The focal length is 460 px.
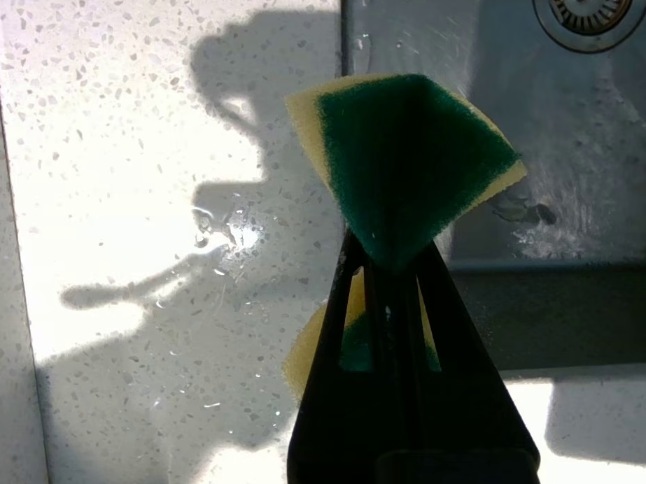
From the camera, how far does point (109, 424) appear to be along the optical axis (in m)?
0.245

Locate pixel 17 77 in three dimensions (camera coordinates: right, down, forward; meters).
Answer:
(-0.152, -0.082, 0.235)

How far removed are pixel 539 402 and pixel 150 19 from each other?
289 millimetres

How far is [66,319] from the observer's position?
0.794ft

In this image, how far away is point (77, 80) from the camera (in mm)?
236

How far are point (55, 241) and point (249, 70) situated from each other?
13.2cm

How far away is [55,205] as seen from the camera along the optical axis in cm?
23.9

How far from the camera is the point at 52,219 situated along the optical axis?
0.786 ft

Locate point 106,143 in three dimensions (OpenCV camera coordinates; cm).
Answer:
(-10.9, -5.0, 23.7)

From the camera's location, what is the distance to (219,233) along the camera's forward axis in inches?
9.20

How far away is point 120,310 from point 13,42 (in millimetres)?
143

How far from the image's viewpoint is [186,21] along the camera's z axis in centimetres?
23.4

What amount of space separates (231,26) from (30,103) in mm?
108

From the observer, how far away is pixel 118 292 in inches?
9.37
